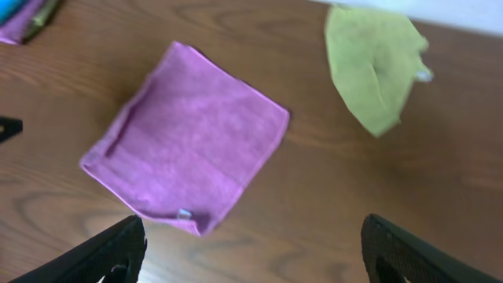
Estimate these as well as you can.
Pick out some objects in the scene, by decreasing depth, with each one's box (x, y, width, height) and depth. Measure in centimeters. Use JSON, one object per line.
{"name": "green cloth", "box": [325, 6, 106, 131], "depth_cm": 49.1}
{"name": "purple cloth", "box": [81, 42, 208, 194], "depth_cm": 46.2}

